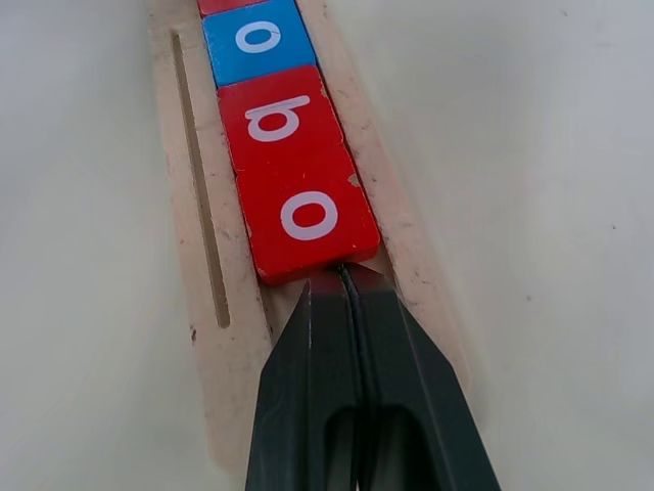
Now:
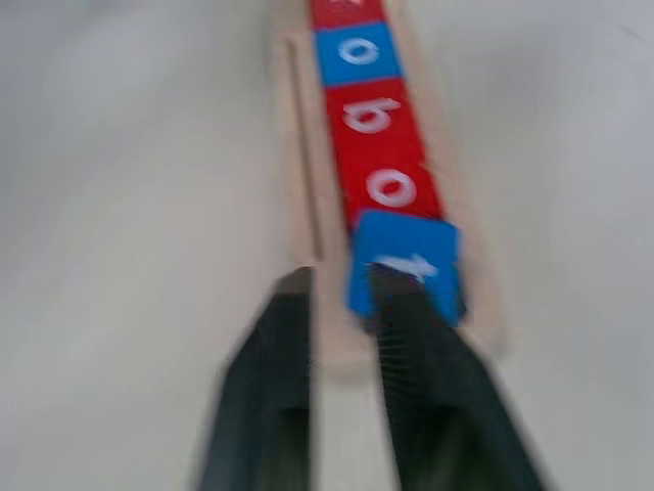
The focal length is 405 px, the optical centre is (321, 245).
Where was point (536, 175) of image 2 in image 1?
[457, 117]
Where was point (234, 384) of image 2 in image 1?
on the gripper
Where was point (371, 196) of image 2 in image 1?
moved
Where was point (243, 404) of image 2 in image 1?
on the gripper
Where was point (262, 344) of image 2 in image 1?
on the gripper
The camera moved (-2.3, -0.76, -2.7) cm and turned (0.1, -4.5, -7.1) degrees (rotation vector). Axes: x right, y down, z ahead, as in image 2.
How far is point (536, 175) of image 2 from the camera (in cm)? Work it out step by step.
Match in image 1: (457, 117)
Lens distortion: small
Without the rotation = (457, 117) rotated by (-0.1, 4.5, 7.1) degrees = (509, 134)
Parallax in y = 134 - 175 = -41 px
Pixels from centre = 134 - 245 = -111 px
Depth = (focal length · move down - pixels from centre · move ahead) / parallax = (405 · (-0.76) - (-111) · (-2.7)) / (-41) = (-307.8 - 299.7) / (-41) = -607.5 / (-41) = 14.8 cm
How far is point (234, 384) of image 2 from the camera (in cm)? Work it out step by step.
Match in image 1: it moves with the camera, so can't triangulate
Depth ≈ 6.4 cm
